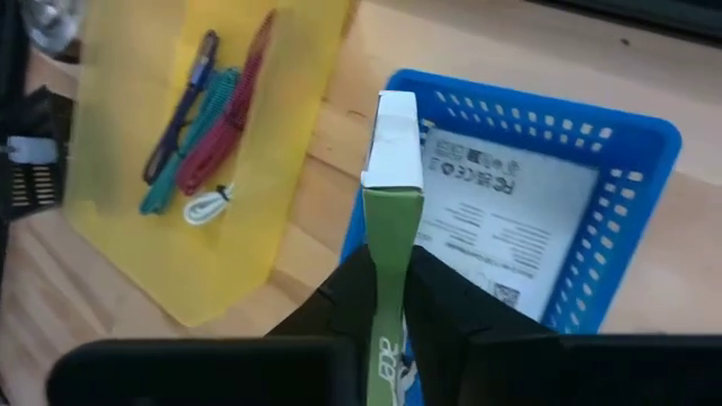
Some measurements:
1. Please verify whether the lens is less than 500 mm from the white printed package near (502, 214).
Yes.
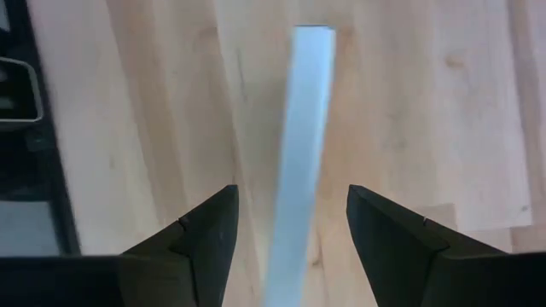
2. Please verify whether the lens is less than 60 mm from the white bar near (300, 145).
No.
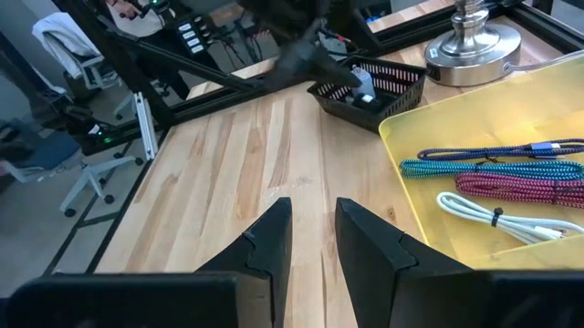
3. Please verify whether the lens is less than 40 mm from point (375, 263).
No.
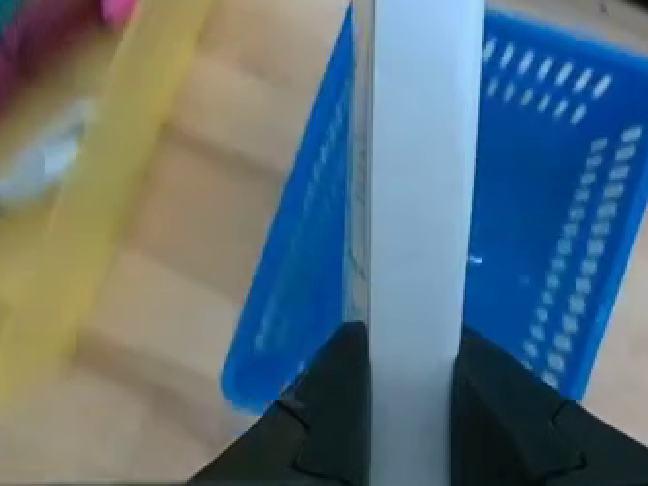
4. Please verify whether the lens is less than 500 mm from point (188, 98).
Yes.
